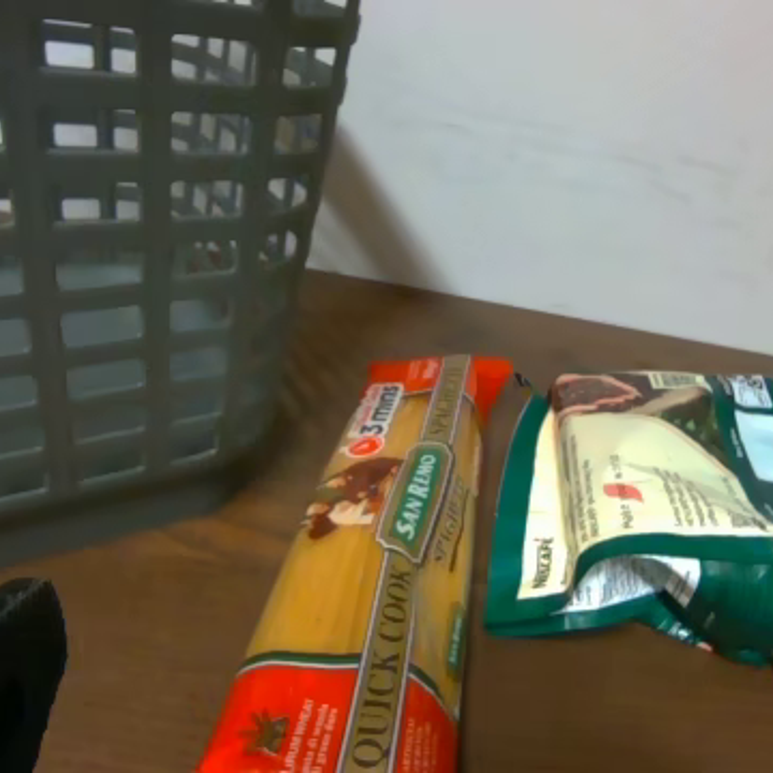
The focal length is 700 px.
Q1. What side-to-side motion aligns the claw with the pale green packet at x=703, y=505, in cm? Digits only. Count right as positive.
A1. 10.4

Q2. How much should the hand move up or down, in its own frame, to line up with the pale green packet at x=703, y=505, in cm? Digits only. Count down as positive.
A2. 9.9

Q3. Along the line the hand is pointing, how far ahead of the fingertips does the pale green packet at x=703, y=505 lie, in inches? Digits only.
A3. 6.9

